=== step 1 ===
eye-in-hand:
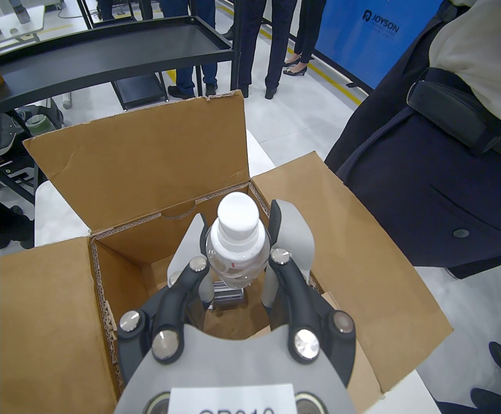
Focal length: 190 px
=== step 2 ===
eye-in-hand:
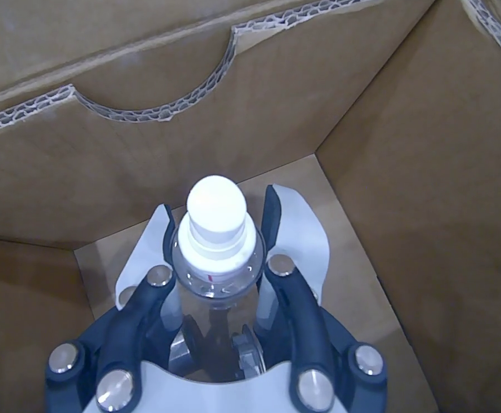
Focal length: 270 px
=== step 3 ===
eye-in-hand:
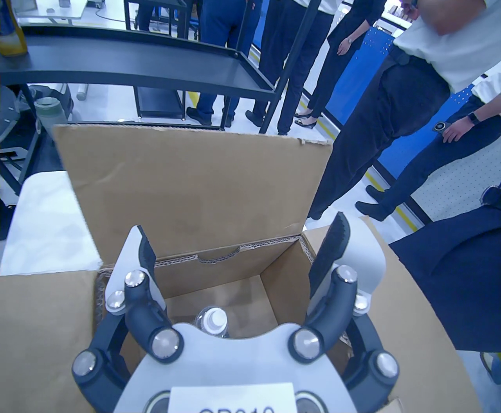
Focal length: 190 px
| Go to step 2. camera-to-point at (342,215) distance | 23.1 cm |
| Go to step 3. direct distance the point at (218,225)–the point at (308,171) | 10.4 cm |
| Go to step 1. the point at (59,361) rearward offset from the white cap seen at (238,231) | 7.3 cm |
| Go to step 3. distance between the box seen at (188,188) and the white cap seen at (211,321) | 11.7 cm |
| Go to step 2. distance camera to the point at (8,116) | 7.0 cm |
